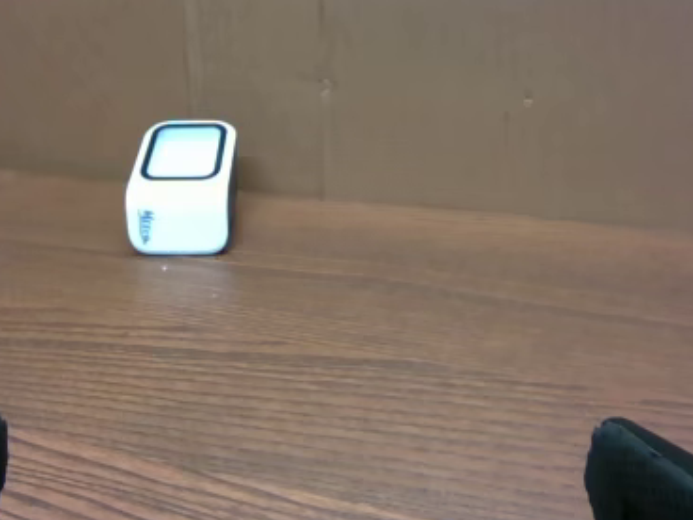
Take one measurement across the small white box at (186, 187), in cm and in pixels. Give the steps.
Actual size ~ 9.2 cm
Edge pixels: (128, 187), (234, 187)
Size in the image = 234 - 128 = 106 px
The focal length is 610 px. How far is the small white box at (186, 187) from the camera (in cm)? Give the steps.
Depth = focal length * actual size / size in the image = 610 * 9.2 / 106 = 52.9 cm
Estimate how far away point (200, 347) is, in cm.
42.4
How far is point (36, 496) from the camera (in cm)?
31.2
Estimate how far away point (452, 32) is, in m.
0.559
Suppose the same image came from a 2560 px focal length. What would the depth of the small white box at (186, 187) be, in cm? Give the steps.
Depth = focal length * actual size / size in the image = 2560 * 9.2 / 106 = 222.2 cm
